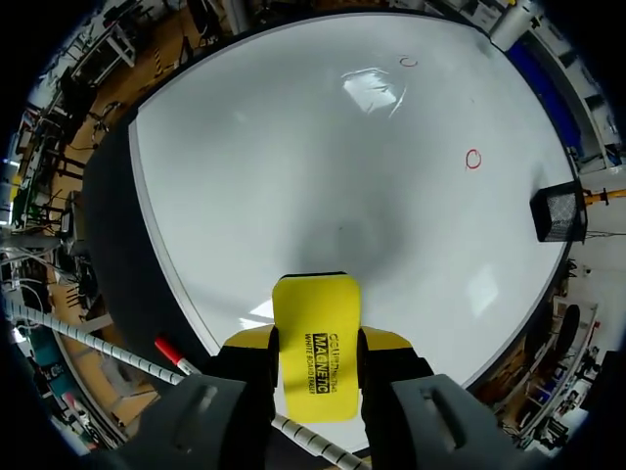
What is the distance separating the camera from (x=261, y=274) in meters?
0.17

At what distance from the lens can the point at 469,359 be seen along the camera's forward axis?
0.18m

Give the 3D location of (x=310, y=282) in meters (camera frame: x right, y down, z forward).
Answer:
(-0.004, 0.022, 0.105)

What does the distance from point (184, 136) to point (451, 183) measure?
29.5 centimetres

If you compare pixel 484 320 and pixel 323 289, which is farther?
pixel 484 320

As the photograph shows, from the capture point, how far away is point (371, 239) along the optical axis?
0.576ft

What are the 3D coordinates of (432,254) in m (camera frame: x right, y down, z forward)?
(0.110, 0.014, 0.177)

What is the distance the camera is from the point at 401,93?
18.0 centimetres

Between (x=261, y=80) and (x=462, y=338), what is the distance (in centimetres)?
37.6

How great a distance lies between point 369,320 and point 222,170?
0.20 metres

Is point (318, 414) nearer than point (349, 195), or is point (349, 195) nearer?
point (318, 414)

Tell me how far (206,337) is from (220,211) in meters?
0.13

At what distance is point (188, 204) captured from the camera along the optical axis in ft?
0.56

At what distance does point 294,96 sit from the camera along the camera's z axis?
0.18 meters

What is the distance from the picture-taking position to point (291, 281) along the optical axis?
10.4 cm

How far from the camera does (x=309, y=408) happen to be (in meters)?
0.09

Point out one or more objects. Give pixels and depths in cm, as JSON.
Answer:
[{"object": "yellow eraser", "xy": [315, 334], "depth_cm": 9.6}]
